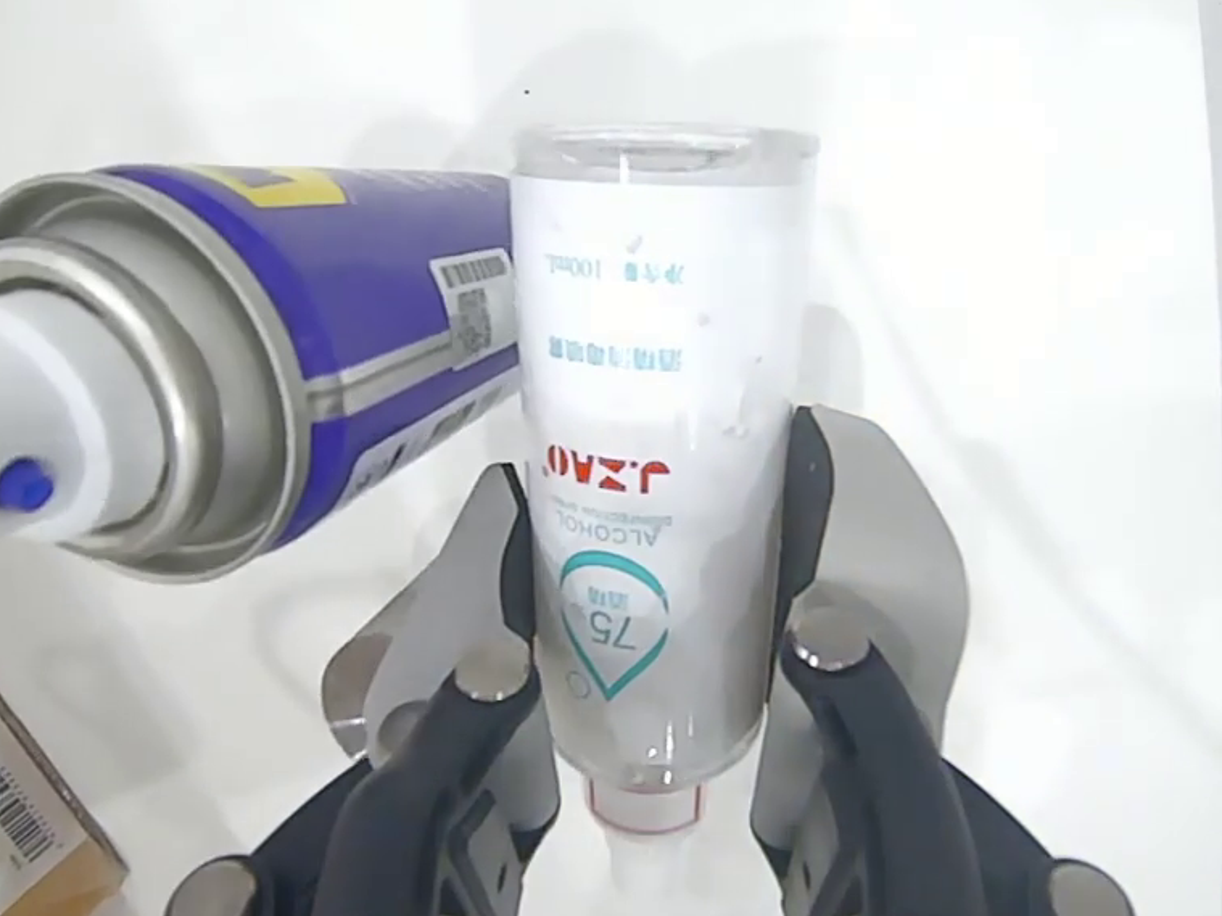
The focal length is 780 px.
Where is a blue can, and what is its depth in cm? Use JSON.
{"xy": [210, 361], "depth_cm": 7.3}
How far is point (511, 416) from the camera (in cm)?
17.6
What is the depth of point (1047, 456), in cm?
15.4
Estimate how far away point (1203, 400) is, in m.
0.145
